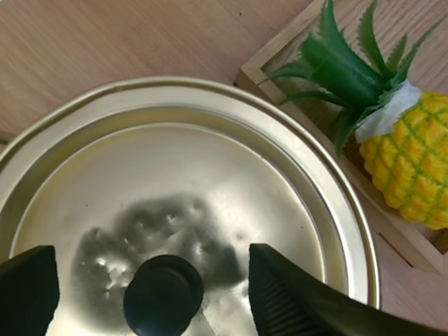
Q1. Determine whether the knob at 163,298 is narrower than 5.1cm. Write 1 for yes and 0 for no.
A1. 1

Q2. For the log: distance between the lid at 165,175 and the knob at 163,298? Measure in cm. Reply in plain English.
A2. Estimated: 5.0cm.

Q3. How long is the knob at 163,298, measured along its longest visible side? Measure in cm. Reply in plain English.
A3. I make the knob at 163,298 about 3.3cm.

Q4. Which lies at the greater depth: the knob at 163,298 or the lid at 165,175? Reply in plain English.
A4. The lid sits farther back.

